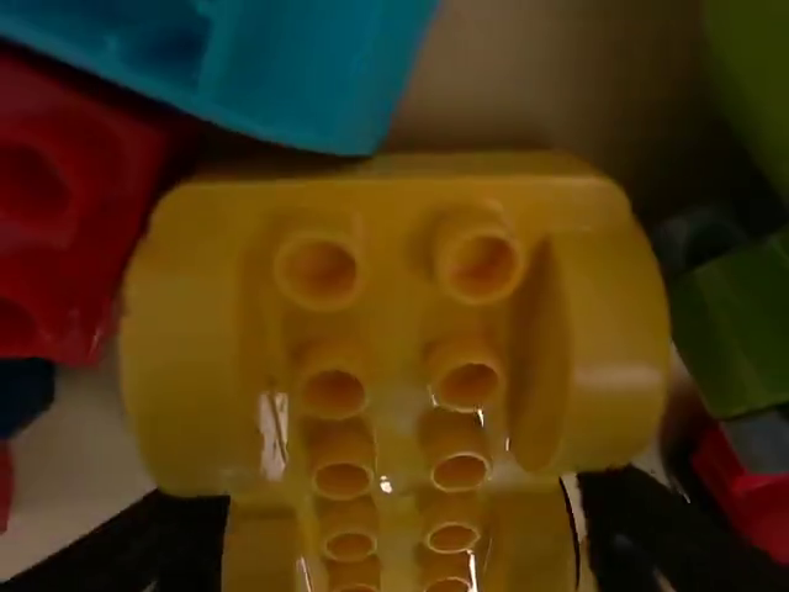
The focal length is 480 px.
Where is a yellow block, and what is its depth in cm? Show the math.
Location: (395, 247)
Edge pixels: (120, 371), (668, 371)
Apparent size = 668 - 120 = 548 px
Actual size ≈ 6.1 cm
Depth = focal length * actual size / apparent size = 480 * 6.1 / 548 = 5.3 cm
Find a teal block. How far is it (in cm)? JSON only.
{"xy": [322, 63], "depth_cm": 4.4}
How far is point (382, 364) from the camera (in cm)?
6.3
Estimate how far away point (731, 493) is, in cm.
8.6
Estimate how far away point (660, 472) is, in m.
0.111
